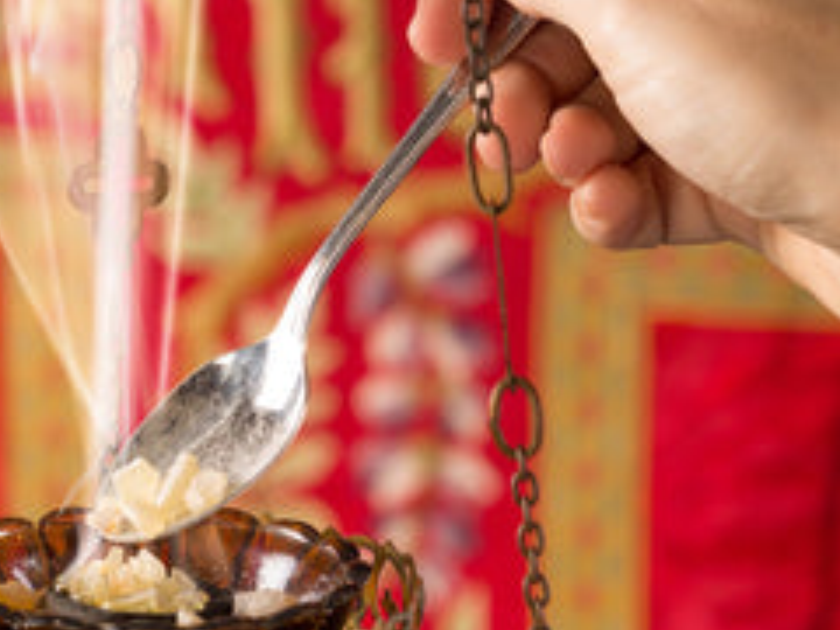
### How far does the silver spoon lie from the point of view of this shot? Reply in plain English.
It's roughly 75.0 cm from the lens.

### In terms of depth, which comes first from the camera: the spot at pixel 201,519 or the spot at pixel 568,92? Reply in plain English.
It's the spot at pixel 201,519.

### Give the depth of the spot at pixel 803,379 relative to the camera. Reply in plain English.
It's about 112.4 cm away.

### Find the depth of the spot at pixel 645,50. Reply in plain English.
Looks like 80.8 cm.

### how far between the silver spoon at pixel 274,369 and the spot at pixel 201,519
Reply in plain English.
Straight line: 4.5 cm.

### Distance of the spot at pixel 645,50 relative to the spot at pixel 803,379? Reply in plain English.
Just about 32.8 cm.

